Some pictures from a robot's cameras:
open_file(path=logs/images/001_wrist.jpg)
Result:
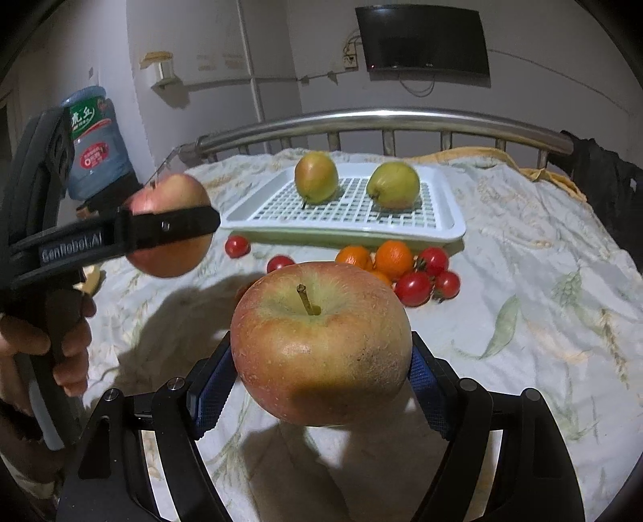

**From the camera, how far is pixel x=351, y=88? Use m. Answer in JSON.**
{"estimate_m": 1.272}

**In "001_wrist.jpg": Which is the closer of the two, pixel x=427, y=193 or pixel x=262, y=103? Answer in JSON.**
{"estimate": "pixel x=427, y=193"}

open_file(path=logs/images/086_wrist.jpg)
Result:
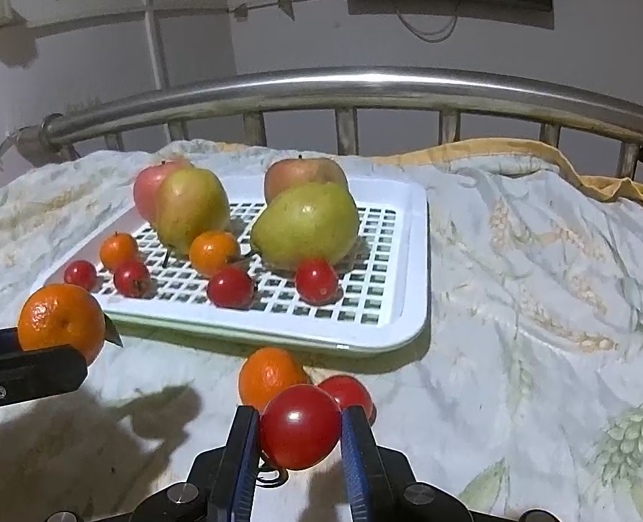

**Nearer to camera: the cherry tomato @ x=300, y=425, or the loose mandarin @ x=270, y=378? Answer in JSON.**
{"estimate": "cherry tomato"}

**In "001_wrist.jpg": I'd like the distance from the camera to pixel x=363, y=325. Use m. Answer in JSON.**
{"estimate_m": 0.073}

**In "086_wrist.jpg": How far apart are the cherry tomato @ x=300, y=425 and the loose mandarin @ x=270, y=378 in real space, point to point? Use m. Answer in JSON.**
{"estimate_m": 0.094}

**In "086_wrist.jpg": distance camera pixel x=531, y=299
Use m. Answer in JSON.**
{"estimate_m": 0.278}

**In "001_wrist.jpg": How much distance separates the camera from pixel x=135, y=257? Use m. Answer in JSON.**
{"estimate_m": 0.125}

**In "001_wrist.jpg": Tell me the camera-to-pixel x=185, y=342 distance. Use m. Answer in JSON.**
{"estimate_m": 0.199}

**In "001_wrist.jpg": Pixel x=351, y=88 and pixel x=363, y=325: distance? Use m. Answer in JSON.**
{"estimate_m": 1.688}

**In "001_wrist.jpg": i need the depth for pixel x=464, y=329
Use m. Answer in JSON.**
{"estimate_m": 0.173}

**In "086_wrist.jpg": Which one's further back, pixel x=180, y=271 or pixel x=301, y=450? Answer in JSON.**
{"estimate": "pixel x=180, y=271"}

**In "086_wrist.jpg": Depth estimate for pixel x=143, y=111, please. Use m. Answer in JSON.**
{"estimate_m": 0.587}

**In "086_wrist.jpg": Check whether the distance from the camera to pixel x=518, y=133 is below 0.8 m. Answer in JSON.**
{"estimate": false}

